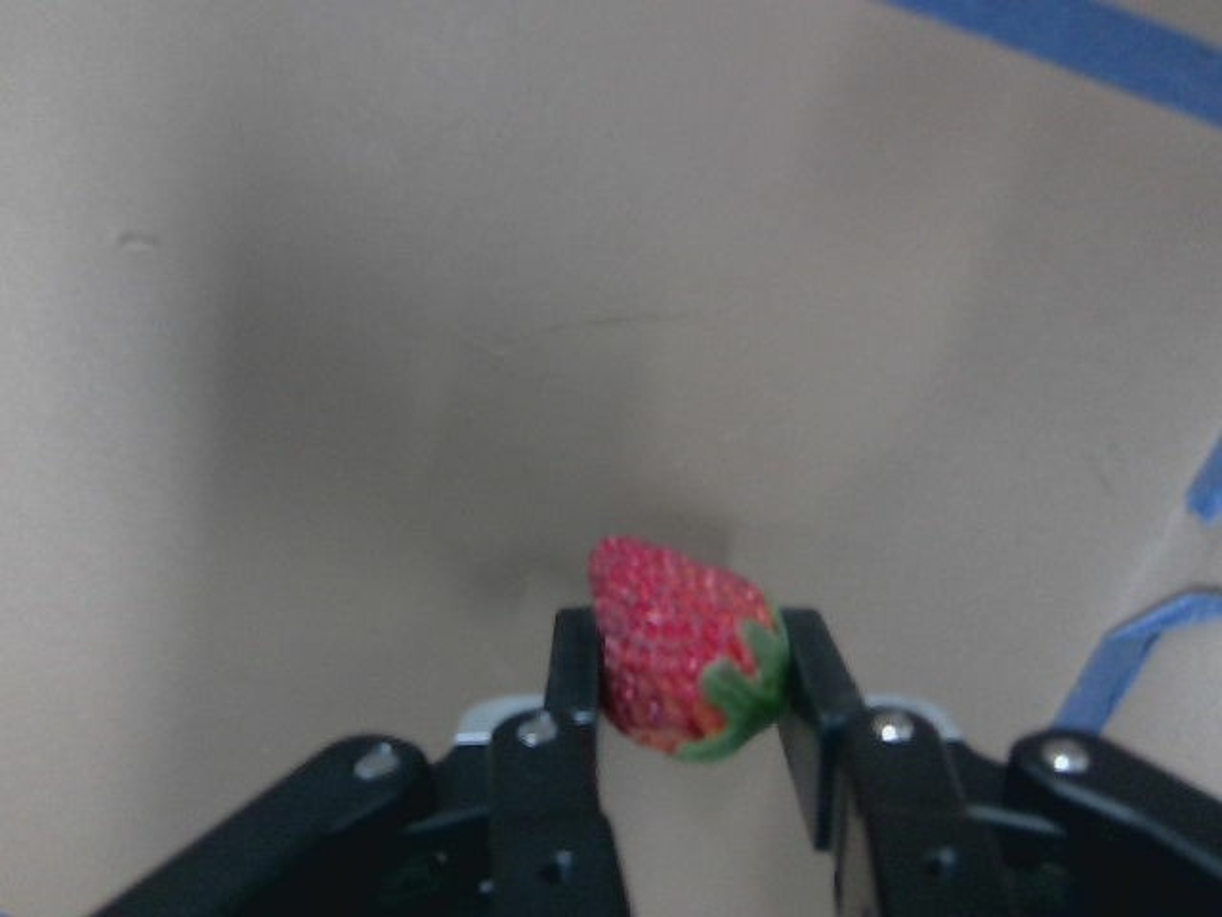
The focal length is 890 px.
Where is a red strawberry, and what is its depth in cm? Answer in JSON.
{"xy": [694, 639], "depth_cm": 13.2}
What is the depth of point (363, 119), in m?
0.139
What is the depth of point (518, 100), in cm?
13.7
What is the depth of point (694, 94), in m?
0.136
